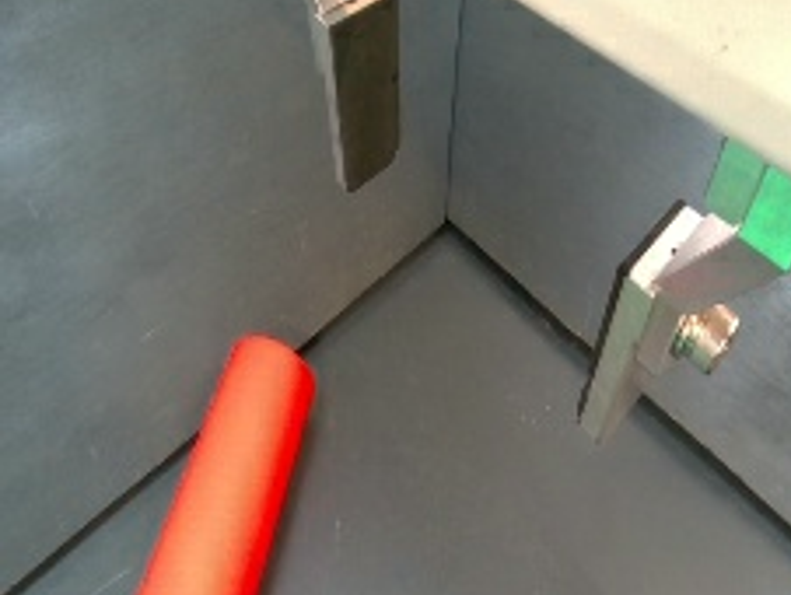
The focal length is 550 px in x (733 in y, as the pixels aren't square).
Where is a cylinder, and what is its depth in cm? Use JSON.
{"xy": [211, 551], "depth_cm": 24.8}
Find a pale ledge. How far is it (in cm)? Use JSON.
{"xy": [698, 15], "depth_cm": 6.4}
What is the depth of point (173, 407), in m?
0.31
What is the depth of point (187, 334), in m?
0.32
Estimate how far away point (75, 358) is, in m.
0.29
